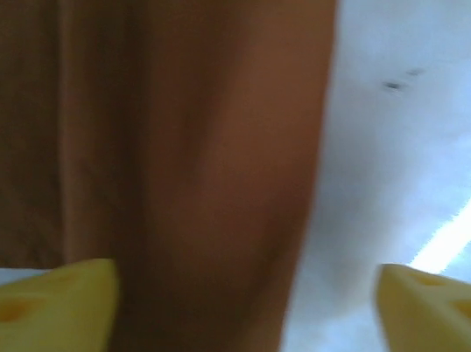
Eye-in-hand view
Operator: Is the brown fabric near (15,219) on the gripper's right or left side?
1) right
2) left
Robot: 2) left
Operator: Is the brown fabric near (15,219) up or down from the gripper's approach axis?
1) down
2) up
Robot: 1) down
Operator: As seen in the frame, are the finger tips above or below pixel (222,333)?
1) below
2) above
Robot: 2) above
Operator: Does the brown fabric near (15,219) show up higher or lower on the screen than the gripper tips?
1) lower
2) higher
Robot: 2) higher
